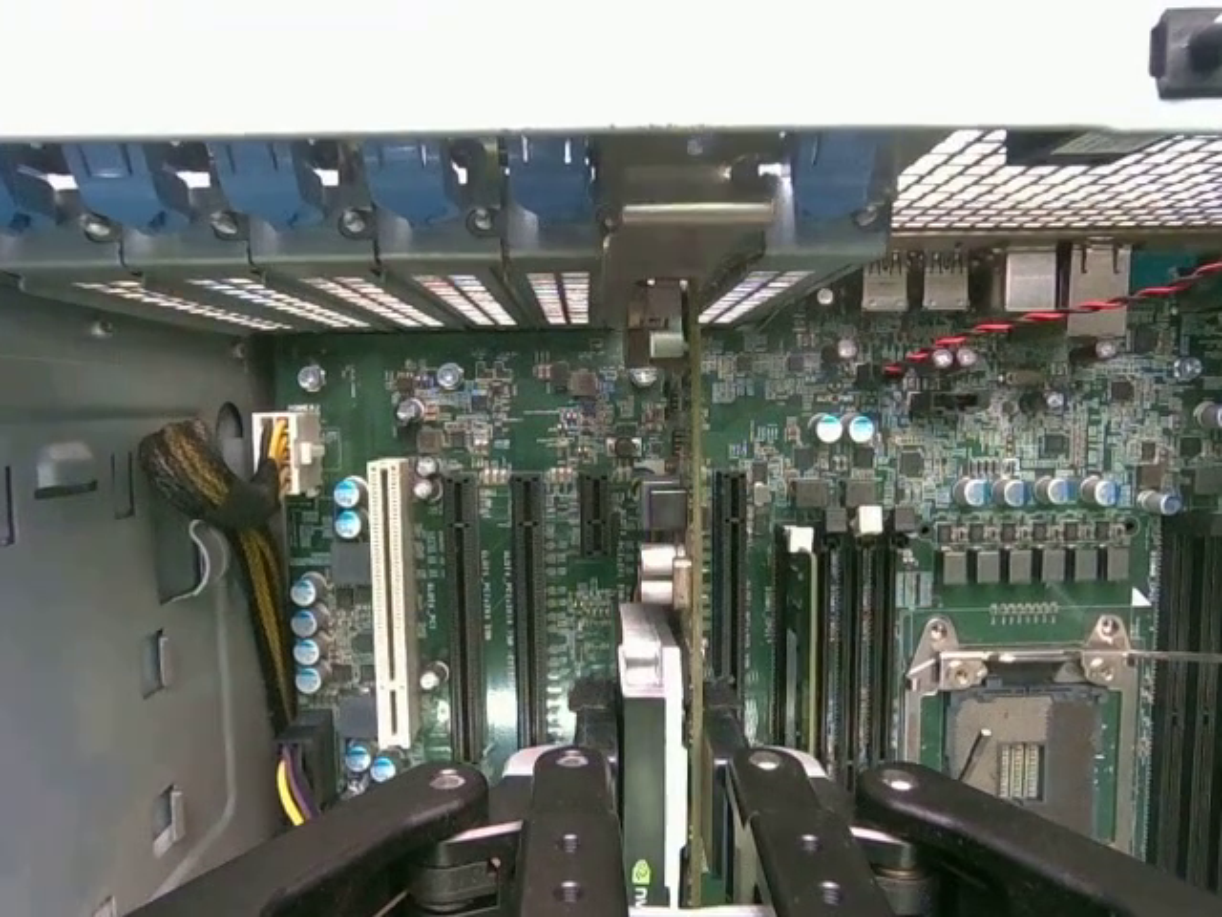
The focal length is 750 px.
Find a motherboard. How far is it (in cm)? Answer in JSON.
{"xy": [944, 511], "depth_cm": 23.4}
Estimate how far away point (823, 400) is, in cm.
23.1
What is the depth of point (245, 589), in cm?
21.6
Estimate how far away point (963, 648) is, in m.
0.237
